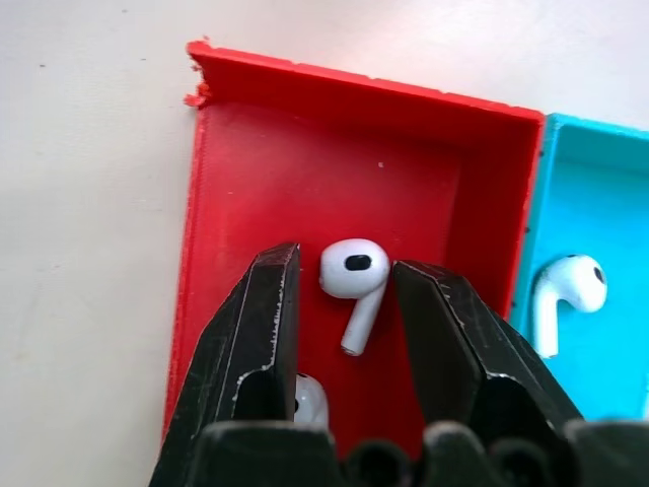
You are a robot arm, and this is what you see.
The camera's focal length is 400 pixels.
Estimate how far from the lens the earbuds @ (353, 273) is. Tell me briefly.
Along the camera's viewing axis, the earbuds @ (353, 273) is 9.9 centimetres out.
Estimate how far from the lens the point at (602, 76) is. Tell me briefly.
Along the camera's viewing axis, the point at (602, 76) is 11.6 centimetres out.
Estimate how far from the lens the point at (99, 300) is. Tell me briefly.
Along the camera's viewing axis, the point at (99, 300) is 10.5 centimetres out.
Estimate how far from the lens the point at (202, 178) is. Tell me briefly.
Along the camera's viewing axis, the point at (202, 178) is 10.5 centimetres out.
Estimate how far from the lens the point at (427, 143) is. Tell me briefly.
Along the camera's viewing axis, the point at (427, 143) is 11.0 centimetres out.
